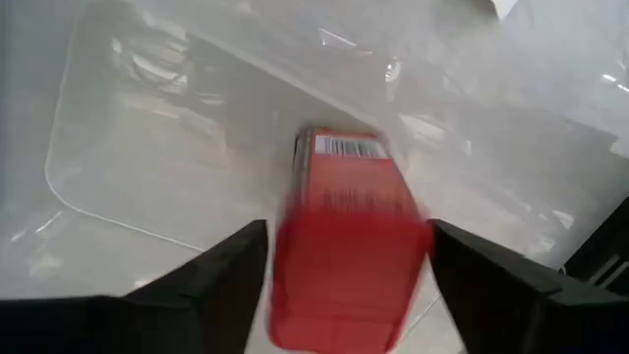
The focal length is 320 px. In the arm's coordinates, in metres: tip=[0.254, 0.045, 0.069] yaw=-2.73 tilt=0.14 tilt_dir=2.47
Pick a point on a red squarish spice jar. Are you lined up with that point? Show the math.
Red squarish spice jar: pixel (346, 236)
Going straight down, the gripper lands at: (351, 232)
Error right in the picture ≈ -0.004 m
Error up in the picture ≈ 0.009 m
Picture right, in the arm's axes = (cos(yaw), sin(yaw)) = (cos(-2.73), sin(-2.73)) = (-0.916, -0.400)
Picture up, in the arm's axes = (-sin(yaw), cos(yaw)) = (0.400, -0.916)
Move = error right × picture right + error up × picture up = -0.004 × (-0.916, -0.400) + 0.009 × (0.400, -0.916) = (0.007, -0.007) m
Target = tip + move = (0.254, 0.045) + (0.007, -0.007) = (0.261, 0.038) m
Length of the move = √(0.007² + (-0.007)²) = 0.010 m
Lined up (within 0.02 m)? 0.010 < 0.02, so yes
